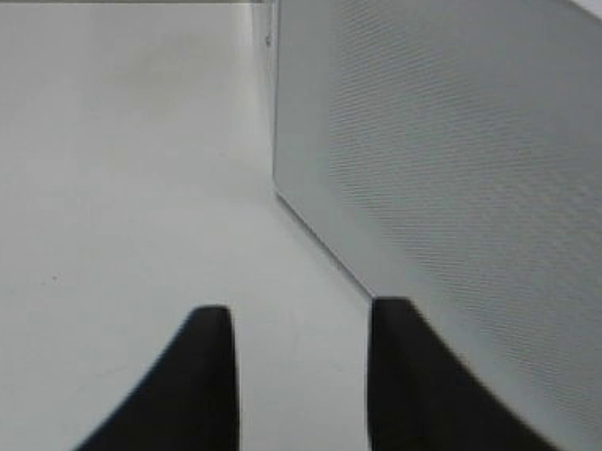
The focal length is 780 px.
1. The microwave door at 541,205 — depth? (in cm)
30.9cm
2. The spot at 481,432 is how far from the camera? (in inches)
3.2in
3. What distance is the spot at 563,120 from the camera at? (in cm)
28.0cm
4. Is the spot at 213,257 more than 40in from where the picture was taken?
no
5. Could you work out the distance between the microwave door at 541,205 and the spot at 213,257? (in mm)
238mm
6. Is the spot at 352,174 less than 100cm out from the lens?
yes
